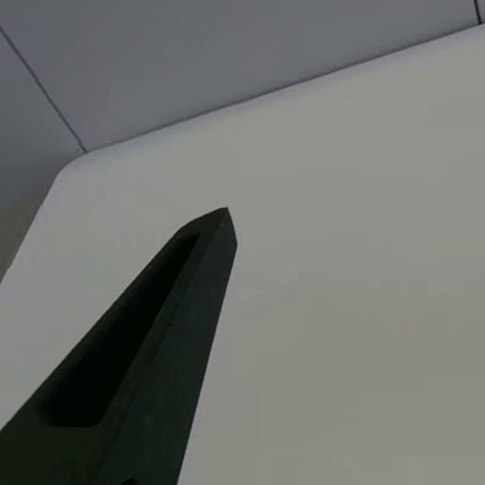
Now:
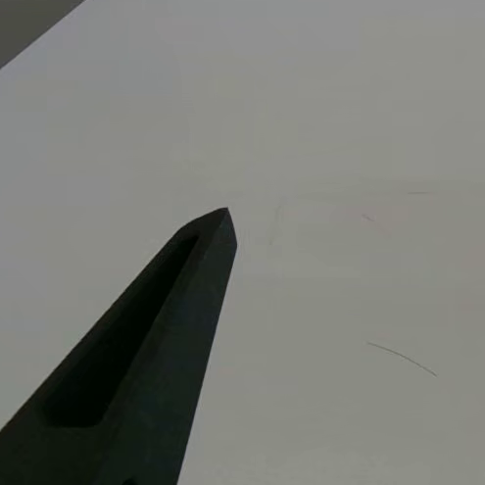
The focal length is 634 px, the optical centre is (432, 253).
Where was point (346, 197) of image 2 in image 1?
[311, 338]
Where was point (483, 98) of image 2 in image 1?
[408, 182]
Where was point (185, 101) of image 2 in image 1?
hidden
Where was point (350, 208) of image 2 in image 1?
[318, 348]
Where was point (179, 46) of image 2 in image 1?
[124, 234]
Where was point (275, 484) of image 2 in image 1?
out of view
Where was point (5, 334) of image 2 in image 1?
out of view
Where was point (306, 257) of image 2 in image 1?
[292, 415]
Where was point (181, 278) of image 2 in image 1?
on the gripper
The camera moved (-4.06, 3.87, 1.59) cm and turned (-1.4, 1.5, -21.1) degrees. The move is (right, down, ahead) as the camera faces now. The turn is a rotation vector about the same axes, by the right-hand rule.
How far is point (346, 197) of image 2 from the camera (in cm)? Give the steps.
Same point in image 1: (311, 338)
Lens distortion: small
With the camera's turn undone = (311, 338) rotated by (1.4, -1.5, 21.1) degrees = (275, 271)
Parallax in y = 271 - 197 = 74 px
Pixels from centre = 271 - 253 = 18 px
Depth = (focal length * move down - pixels from centre * move ahead) / parallax = (634 * 3.87 - 18 * 1.59) / 74 = (2453.58 - 28.62) / 74 = 2424.96 / 74 = 32.8 cm
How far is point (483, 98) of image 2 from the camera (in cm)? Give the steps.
Same point in image 1: (408, 182)
Lens distortion: small
With the camera's turn undone = (408, 182) rotated by (1.4, -1.5, 21.1) degrees = (422, 160)
Parallax in y = 160 - 98 = 62 px
Pixels from centre = 160 - 253 = -93 px
Depth = (focal length * move down - pixels from centre * move ahead) / parallax = (634 * 3.87 - (-93) * 1.59) / 62 = (2453.58 - (-147.87)) / 62 = 2601.45 / 62 = 42.0 cm
